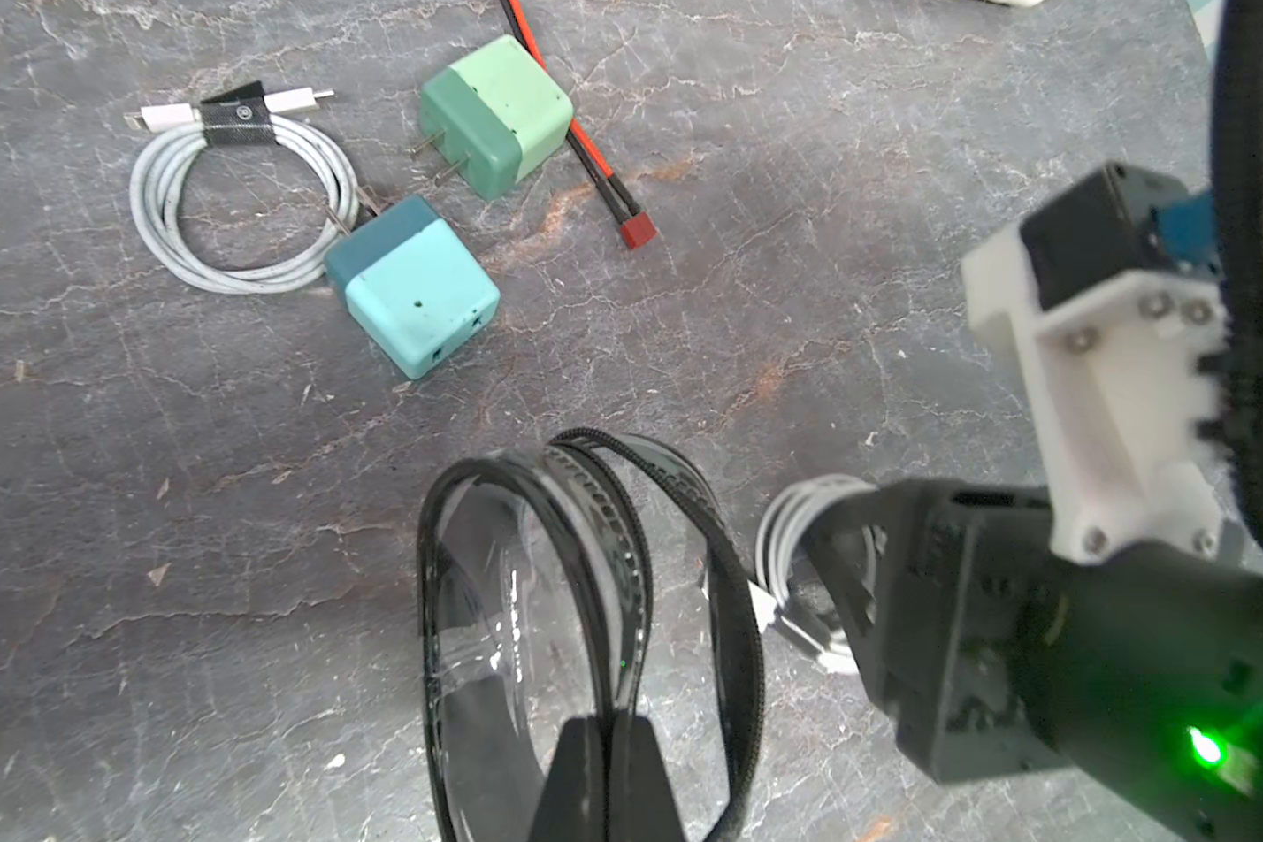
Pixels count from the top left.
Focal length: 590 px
Q1. Which direction on screen, down or up, brings the green cube adapter at (494, 107) to the teal cube adapter at (406, 272)?
A1. Down.

Q2. Quick one: the teal cube adapter at (406, 272) wider than 8.9 cm?
A2. Nope.

Q3. Give the horizontal direction the teal cube adapter at (406, 272) has to move in to be centred in the image.
A3. Right.

